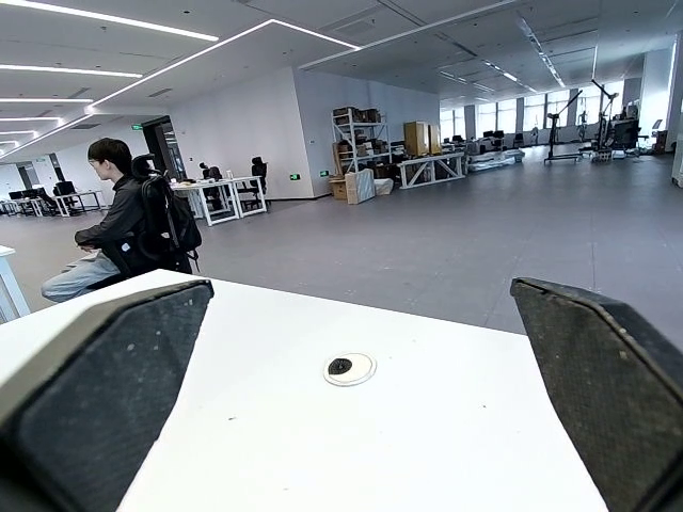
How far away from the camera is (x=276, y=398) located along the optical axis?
1.106 ft

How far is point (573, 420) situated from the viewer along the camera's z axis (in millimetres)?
71

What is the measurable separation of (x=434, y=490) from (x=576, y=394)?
20.5cm

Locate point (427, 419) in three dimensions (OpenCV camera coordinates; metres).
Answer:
(0.064, 0.131, 0.287)

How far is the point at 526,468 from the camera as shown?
23.5cm

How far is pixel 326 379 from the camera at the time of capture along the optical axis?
13.95 inches

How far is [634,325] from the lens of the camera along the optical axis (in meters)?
0.059

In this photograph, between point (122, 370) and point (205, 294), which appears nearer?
point (122, 370)

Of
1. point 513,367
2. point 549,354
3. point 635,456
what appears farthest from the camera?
point 513,367

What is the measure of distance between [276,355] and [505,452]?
0.268 meters

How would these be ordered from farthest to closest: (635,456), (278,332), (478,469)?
(278,332) → (478,469) → (635,456)

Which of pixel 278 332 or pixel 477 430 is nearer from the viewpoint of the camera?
pixel 477 430

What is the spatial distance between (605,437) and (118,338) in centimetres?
9.4

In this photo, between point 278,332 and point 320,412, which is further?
point 278,332

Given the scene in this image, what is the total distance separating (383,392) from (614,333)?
28.9cm

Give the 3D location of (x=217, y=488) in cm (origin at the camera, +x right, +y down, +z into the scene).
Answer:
(-10.7, 16.8, 25.1)

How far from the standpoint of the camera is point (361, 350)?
1.304 feet

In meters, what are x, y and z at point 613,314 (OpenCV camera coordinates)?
(0.050, 0.008, 0.062)

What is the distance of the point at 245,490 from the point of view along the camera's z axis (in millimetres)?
247

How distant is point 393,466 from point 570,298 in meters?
0.231

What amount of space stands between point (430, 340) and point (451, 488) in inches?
7.23

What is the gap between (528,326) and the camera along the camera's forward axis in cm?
8.9

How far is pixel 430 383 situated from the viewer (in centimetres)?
32.9
